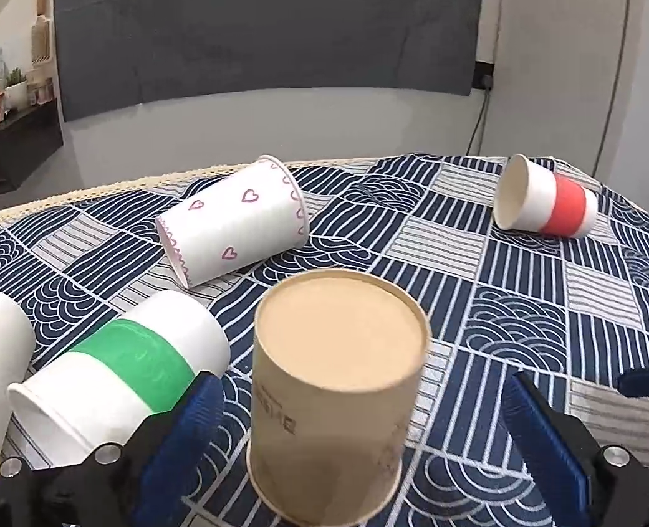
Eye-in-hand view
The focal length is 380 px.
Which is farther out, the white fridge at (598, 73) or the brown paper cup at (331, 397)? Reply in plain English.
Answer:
Seen from the camera, of the white fridge at (598, 73) and the brown paper cup at (331, 397) the further one is the white fridge.
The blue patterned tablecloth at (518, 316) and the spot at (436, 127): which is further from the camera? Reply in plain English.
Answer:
Of the pair the blue patterned tablecloth at (518, 316) and the spot at (436, 127), the one farther out is the spot at (436, 127).
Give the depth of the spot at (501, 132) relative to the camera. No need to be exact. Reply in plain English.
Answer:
The range from the camera to the spot at (501, 132) is 1.00 m.
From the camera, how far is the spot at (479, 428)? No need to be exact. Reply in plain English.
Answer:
Relative to the camera, the spot at (479, 428) sits at a depth of 0.17 m.
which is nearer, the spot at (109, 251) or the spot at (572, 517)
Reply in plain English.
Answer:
Between the spot at (109, 251) and the spot at (572, 517), the one more in the foreground is the spot at (572, 517).
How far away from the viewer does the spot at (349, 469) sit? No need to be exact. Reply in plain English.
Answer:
In camera coordinates, the spot at (349, 469) has a depth of 0.10 m.
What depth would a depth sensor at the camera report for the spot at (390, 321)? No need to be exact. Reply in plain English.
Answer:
The spot at (390, 321) sits 0.11 m from the camera.
